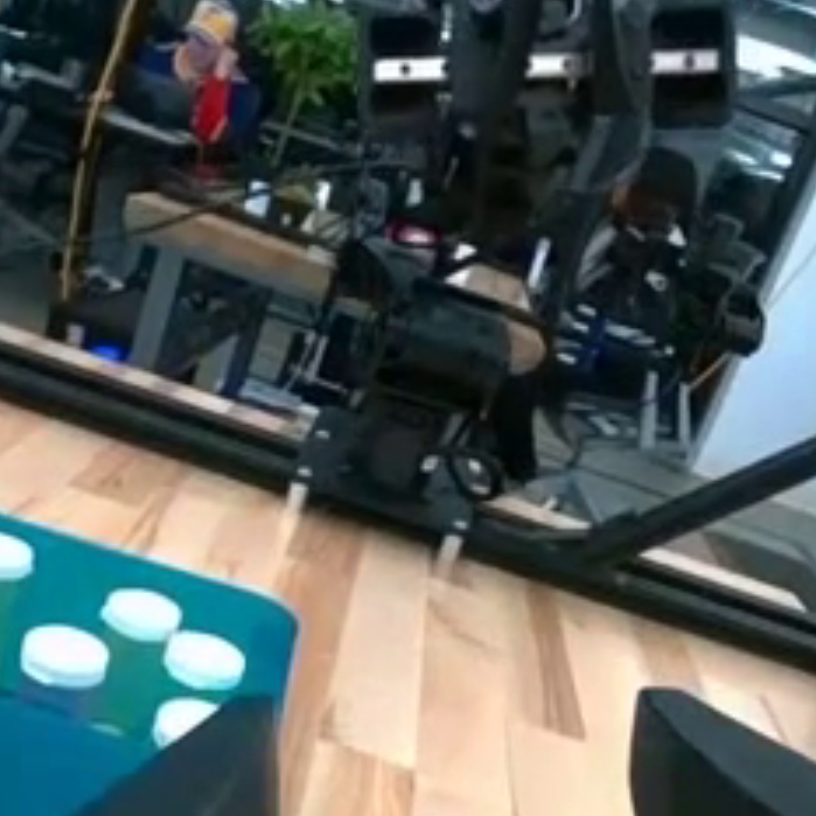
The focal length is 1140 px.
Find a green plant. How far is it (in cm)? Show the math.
Location: (306, 33)
Edge pixels: (296, 7), (327, 100)
Size in the image = sqrt((327 - 296)**2 + (100 - 7)**2) = 98 px
True size ~ 23.5 cm
Depth = focal length * true size / size in the image = 1140 * 23.5 / 98 = 273.4 cm
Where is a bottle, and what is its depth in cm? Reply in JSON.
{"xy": [141, 611], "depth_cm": 40.1}
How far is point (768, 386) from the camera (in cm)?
389.0
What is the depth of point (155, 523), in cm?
65.5
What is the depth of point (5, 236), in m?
4.527
